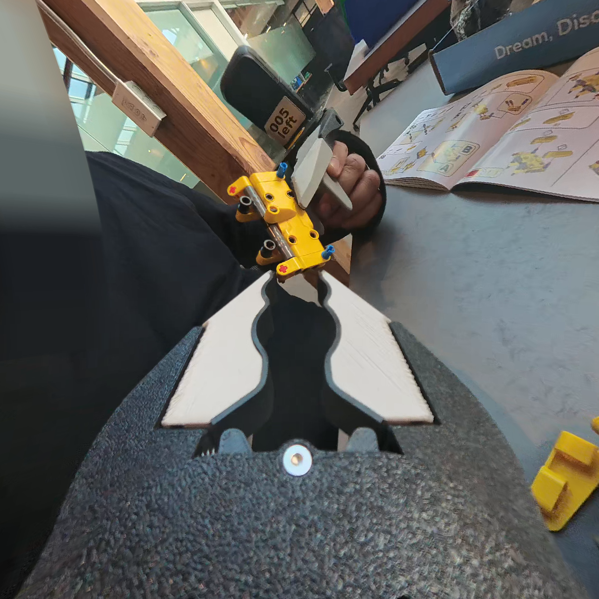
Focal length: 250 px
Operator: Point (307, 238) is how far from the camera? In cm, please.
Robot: 15.6 cm
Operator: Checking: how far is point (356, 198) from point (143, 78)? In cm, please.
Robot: 81.7 cm
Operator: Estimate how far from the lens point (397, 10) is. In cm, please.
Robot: 54.6 cm
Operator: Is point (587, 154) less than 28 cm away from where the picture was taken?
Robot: Yes
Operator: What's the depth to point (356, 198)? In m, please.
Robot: 0.244 m
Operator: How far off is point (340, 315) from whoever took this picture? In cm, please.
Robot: 10.0 cm
